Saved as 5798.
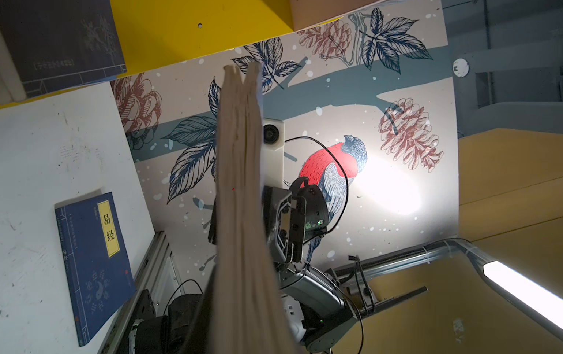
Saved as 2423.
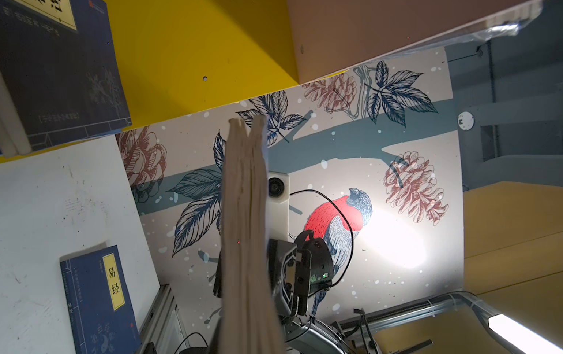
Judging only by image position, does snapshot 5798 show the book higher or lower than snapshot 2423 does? Higher.
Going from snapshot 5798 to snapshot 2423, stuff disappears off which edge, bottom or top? Bottom.
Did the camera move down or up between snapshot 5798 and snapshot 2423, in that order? Up.
